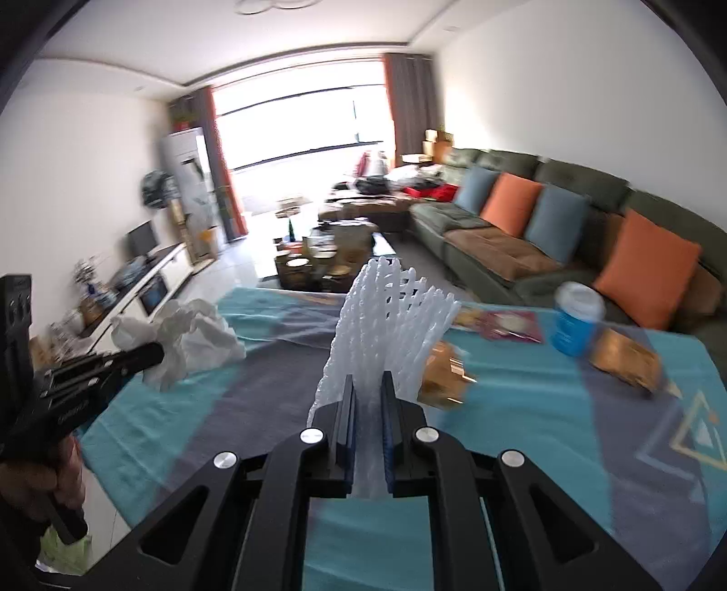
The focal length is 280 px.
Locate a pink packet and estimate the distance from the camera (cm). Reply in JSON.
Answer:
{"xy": [511, 325], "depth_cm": 33.4}

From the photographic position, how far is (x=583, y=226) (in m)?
1.05

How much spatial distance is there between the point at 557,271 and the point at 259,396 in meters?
1.33

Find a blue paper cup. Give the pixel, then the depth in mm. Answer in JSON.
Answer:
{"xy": [575, 325], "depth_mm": 255}

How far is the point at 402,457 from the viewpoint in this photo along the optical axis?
2.77 inches

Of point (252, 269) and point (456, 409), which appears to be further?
point (252, 269)

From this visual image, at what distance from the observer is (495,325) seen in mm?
338

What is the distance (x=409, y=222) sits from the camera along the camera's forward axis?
2350 millimetres

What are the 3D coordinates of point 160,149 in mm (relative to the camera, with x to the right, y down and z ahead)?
(-2558, -2070, 2305)

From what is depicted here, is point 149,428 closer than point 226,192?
Yes

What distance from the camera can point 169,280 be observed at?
7.229 feet

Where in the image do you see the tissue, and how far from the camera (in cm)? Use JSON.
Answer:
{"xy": [191, 337], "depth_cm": 16.5}

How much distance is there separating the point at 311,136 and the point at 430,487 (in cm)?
540.1

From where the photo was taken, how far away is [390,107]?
2908 millimetres

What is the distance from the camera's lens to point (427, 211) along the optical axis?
6.698ft

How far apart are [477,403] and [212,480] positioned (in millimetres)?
251

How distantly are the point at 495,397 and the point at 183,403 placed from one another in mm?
360

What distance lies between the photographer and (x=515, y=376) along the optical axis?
0.888 feet

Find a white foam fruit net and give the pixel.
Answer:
(391,323)

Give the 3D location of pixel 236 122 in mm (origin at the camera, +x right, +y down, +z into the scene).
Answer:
(-2286, -3400, 3665)

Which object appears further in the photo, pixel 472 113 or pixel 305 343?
pixel 472 113
